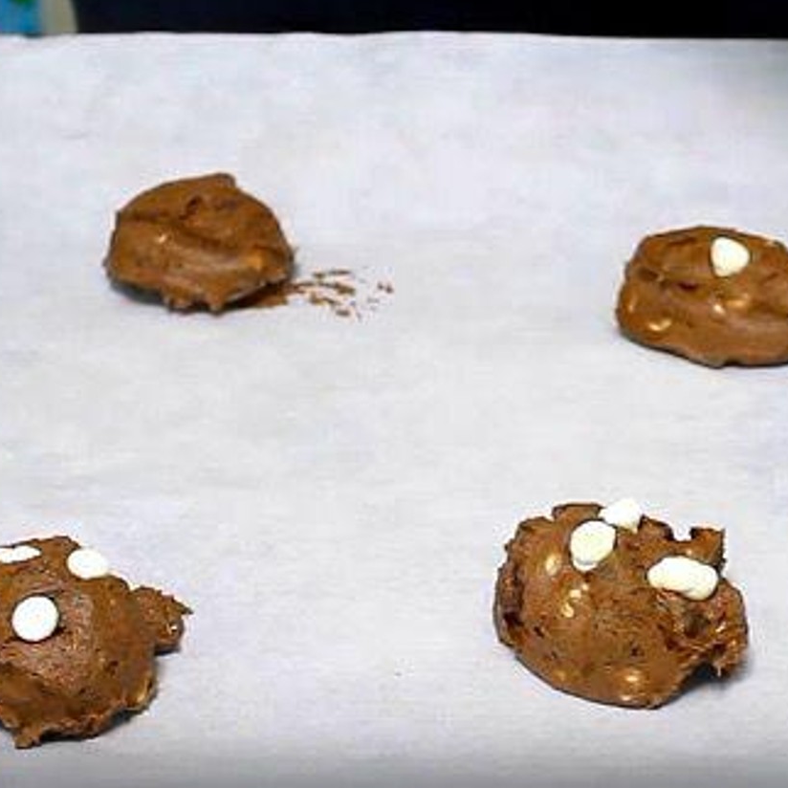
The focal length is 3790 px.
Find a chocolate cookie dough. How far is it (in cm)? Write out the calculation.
Pixel: (617, 605)
Edge pixels: (498, 580), (746, 632)
Size in the image = √((746 - 498)² + (632 - 580)²) = 253 px
Actual size ≈ 5.6 cm
Depth = focal length · actual size / size in the image = 3790 · 5.6 / 253 = 83.9 cm
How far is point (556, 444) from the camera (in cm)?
90.8
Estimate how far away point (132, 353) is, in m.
0.937
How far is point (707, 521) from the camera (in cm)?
88.4
